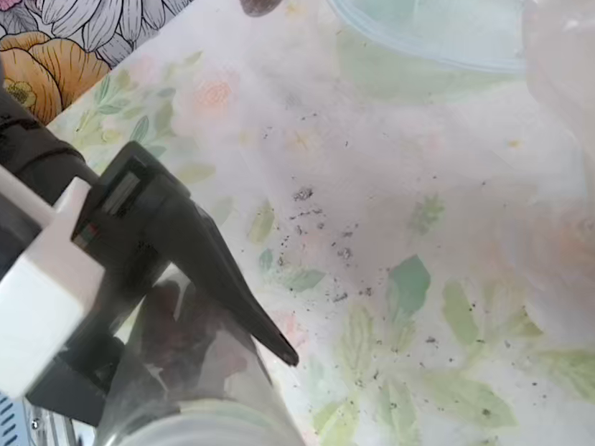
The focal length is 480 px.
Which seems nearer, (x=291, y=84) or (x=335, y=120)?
(x=335, y=120)

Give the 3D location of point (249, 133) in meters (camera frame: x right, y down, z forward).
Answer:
(-0.055, -0.088, 0.506)

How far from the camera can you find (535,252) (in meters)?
0.38

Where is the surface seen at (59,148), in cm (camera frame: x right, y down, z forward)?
(-10.6, -3.1, 19.7)

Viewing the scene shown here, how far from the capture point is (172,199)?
180 millimetres

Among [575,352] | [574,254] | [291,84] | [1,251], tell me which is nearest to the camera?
[1,251]

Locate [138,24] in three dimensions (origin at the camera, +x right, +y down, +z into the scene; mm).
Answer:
(-230, -265, 652)

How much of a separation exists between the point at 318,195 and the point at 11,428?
1.196 feet

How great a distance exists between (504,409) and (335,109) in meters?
0.27

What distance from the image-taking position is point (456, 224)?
1.314 ft

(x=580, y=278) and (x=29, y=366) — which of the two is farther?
(x=580, y=278)

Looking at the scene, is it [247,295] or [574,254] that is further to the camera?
[574,254]

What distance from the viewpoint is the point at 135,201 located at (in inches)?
7.02

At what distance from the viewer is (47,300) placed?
4.00 inches

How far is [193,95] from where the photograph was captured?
559mm

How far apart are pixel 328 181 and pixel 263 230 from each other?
0.236ft

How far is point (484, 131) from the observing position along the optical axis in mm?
427

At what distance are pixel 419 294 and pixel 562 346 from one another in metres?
0.09

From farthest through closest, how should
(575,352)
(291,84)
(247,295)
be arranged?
(291,84), (575,352), (247,295)

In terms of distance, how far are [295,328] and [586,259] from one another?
20.2 centimetres

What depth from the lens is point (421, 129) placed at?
1.463ft

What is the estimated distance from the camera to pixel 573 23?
17.0cm

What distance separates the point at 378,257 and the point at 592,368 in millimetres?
144
